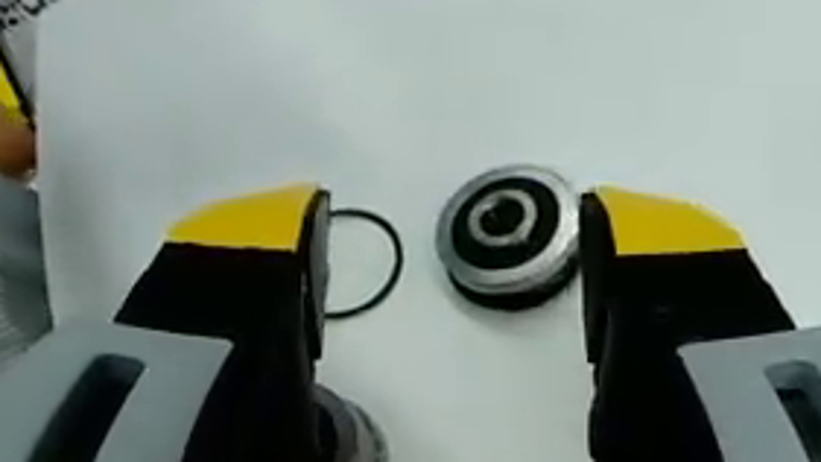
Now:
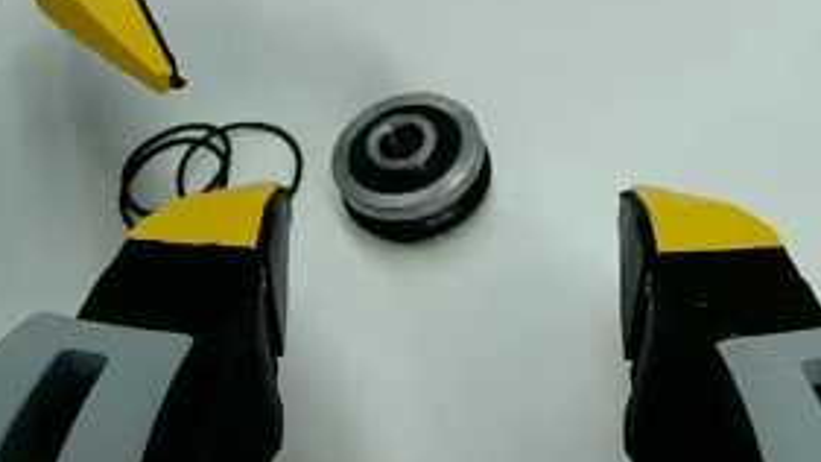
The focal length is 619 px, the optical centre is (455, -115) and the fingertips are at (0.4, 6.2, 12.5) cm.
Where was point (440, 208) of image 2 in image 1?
[548, 276]
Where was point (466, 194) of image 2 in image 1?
[569, 258]
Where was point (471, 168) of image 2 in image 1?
[572, 232]
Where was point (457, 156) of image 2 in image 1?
[557, 224]
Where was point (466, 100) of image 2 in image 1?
[552, 165]
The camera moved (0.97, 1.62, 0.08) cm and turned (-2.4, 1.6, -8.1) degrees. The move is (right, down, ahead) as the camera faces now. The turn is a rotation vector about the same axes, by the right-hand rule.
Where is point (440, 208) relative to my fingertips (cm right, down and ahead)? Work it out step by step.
Match in image 1: (548, 276)
Lens distortion: too large to triangulate
Depth by eye ≈ 13.8 cm
Right of the camera ≈ -0.4 cm
Down from the camera ≈ 8.0 cm
From the fingertips = (right, down, depth) - fingertips = (-0.4, 8.0, 13.8) - (0.4, 6.2, 12.5) = (-0.8, 1.8, 1.3) cm
If I closed now, would that point be between the fingertips? maybe
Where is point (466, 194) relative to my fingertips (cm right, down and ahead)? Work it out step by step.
Match in image 1: (569, 258)
Lens distortion: too large to triangulate
Depth by eye ≈ 14.2 cm
Right of the camera ≈ 0.3 cm
Down from the camera ≈ 7.8 cm
From the fingertips = (right, down, depth) - fingertips = (0.3, 7.8, 14.2) - (0.4, 6.2, 12.5) = (-0.1, 1.6, 1.7) cm
If I closed now, would that point be between the fingertips? no
